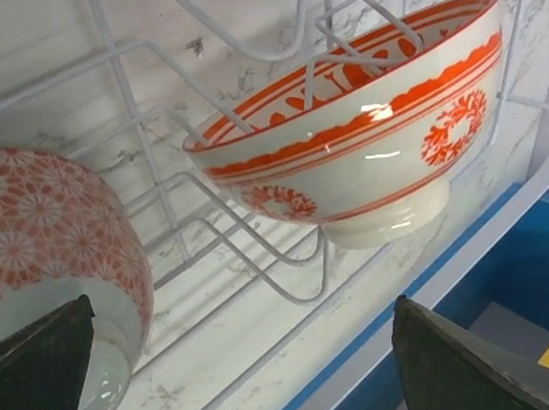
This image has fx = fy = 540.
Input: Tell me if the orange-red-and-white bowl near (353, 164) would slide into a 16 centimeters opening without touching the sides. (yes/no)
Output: yes
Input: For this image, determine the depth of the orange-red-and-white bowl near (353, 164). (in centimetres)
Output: 15
